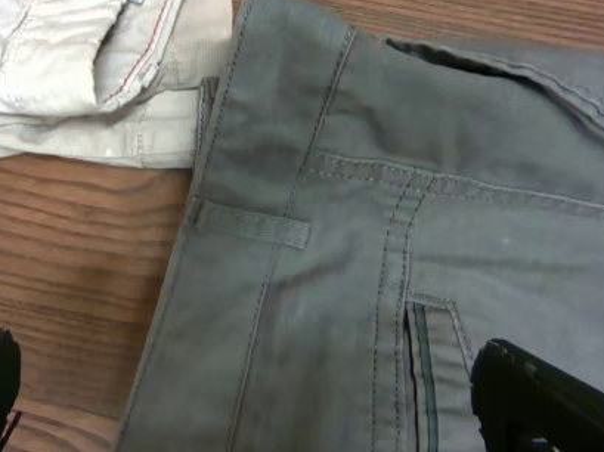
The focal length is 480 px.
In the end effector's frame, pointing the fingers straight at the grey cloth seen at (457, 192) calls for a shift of 9.7cm right and 2.8cm down.
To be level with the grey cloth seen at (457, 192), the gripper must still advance 12.7cm.
